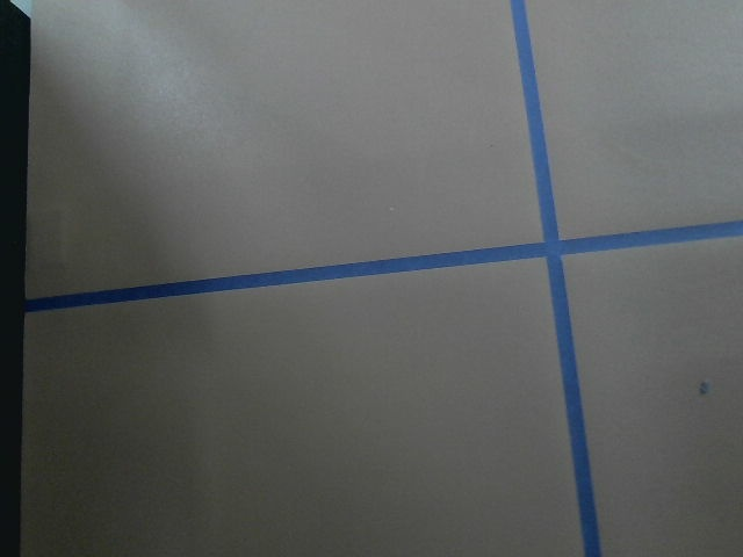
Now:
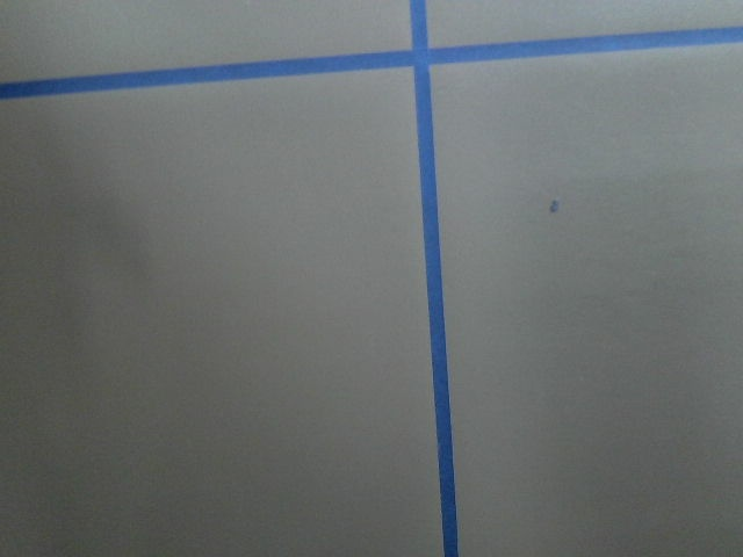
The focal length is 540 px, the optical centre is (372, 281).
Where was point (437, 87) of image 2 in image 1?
[570, 274]
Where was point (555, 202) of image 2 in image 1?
[704, 384]
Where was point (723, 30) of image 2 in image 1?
out of view
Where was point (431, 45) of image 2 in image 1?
[562, 238]
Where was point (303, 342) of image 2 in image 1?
[447, 530]
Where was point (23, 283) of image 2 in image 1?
[181, 462]
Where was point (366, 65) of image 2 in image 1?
[500, 257]
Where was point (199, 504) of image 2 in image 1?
out of view
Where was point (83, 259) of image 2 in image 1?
[236, 439]
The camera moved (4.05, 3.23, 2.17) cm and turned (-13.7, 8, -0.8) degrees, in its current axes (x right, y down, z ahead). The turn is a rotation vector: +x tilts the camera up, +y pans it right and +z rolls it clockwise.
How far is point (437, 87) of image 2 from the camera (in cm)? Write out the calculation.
In image 1: (570, 274)
Lens distortion: small
Without the rotation = (570, 274) rotated by (13.7, -8, 0.8) degrees = (494, 147)
Disparity in y = 147 - 87 = 60 px
Pixels from centre = 147 - 281 = -134 px
Depth = (focal length * move down - pixels from centre * move ahead) / disparity = (540 * 3.23 - (-134) * 2.17) / 60 = (1744.2 - (-290.78)) / 60 = 2034.98 / 60 = 33.9 cm
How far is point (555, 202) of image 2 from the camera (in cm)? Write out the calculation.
In image 1: (704, 384)
Lens distortion: small
Without the rotation = (704, 384) rotated by (13.7, -8, 0.8) degrees = (603, 255)
Disparity in y = 255 - 202 = 53 px
Pixels from centre = 255 - 281 = -26 px
Depth = (focal length * move down - pixels from centre * move ahead) / disparity = (540 * 3.23 - (-26) * 2.17) / 53 = (1744.2 - (-56.42)) / 53 = 1800.62 / 53 = 34.0 cm
